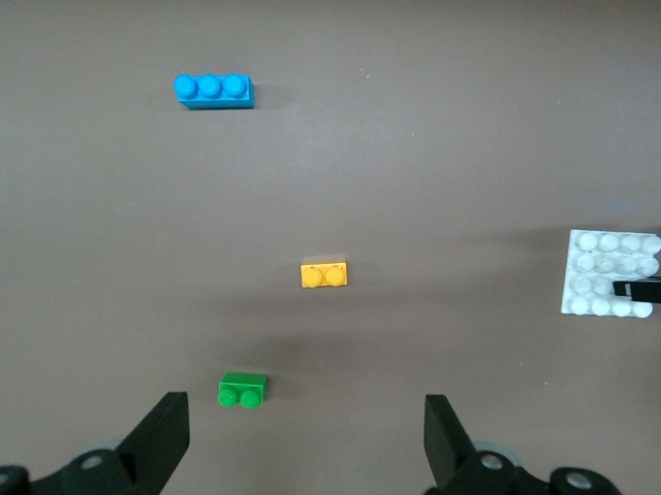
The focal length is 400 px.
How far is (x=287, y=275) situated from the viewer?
0.587 metres

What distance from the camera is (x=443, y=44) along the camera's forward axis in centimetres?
55.2

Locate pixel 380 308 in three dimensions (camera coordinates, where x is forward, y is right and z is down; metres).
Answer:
(0.595, 0.069, 0.085)

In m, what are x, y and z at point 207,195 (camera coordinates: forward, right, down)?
(0.571, -0.181, -0.081)

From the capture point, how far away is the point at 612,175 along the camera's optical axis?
578 millimetres

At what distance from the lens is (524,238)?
58.7cm

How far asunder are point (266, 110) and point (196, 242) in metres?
0.213

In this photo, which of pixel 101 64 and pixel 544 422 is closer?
pixel 101 64

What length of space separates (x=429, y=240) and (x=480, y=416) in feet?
0.946

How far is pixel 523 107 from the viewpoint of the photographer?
565mm

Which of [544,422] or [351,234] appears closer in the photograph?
[351,234]

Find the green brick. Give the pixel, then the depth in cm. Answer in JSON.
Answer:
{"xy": [244, 390], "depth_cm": 56.2}

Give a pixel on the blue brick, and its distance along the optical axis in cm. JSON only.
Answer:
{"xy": [213, 92], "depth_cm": 50.8}

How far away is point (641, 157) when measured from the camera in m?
0.576

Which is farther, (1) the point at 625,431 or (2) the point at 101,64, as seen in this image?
(1) the point at 625,431

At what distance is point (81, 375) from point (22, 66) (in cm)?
44.7

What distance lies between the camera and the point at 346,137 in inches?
22.27

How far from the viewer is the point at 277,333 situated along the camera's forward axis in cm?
59.7

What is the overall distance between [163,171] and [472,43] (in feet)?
1.538
